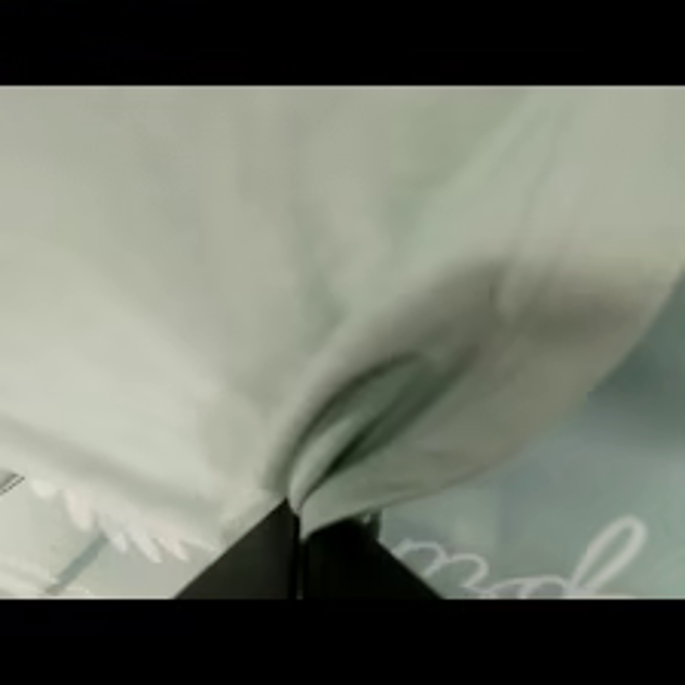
Depth estimate for the point at (683, 359), please. [centimetres]
approximately 12.5 centimetres

Is the point at (396, 564) out past 7.4 centimetres from the camera? Write 1 for yes and 0 for no.
1

What is the Euclidean distance between the point at (386, 579) and the point at (396, 564) in centimetres?
approximately 0.9 centimetres

Distance from camera to the point at (386, 579): does it exceed 8 centimetres? Write 1 for yes and 0 for no.
1

